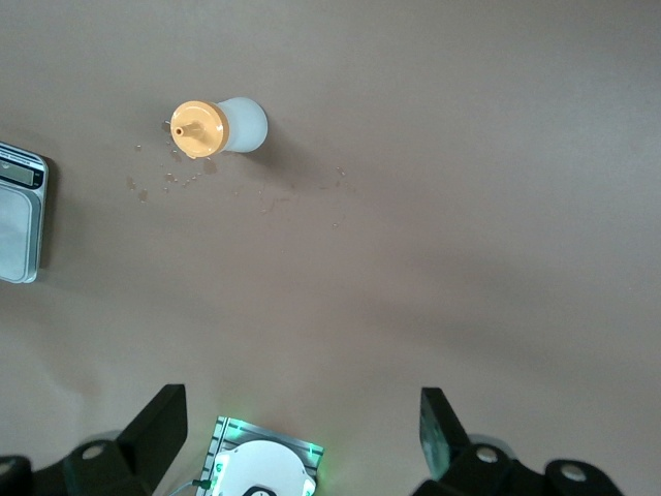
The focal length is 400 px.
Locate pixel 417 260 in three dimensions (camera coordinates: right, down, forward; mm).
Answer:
(123, 16, 582)

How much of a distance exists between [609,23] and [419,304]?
42.5cm

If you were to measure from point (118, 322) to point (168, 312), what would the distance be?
92mm

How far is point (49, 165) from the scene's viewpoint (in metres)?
0.573

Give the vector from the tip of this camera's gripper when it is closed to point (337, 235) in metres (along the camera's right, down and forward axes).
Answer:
(0.016, -0.081, 0.414)

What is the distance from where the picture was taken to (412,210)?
1.835 feet

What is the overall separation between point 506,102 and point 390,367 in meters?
0.420

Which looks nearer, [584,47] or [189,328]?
[584,47]

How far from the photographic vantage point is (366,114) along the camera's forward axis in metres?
0.523

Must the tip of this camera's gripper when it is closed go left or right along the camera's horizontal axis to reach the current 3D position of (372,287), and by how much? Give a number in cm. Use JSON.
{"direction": "right", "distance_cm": 6.9}

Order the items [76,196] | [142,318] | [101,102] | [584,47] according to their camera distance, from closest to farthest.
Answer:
[584,47] → [101,102] → [76,196] → [142,318]

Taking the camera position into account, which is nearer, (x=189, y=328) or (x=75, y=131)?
(x=75, y=131)

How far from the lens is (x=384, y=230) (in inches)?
22.49

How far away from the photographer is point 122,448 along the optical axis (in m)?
0.113

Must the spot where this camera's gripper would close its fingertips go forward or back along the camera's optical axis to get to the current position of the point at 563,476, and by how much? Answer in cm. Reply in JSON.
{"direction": "back", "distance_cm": 6.8}

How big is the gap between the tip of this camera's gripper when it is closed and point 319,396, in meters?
0.537

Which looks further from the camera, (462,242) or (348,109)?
(462,242)

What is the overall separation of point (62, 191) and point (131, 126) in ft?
0.500

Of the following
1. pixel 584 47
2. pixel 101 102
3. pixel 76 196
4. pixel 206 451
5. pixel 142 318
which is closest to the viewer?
pixel 584 47

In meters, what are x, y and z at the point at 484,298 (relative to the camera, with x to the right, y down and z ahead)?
(0.225, 0.072, 0.593)

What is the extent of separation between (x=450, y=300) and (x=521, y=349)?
5.55 inches

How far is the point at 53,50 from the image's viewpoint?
0.523 meters

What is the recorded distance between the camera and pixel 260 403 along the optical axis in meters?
0.681

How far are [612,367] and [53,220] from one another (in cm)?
88.8

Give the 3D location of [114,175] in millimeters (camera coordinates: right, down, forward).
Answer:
(-316, -108, 572)

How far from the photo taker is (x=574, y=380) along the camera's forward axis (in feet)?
2.054

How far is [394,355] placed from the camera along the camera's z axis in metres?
0.634
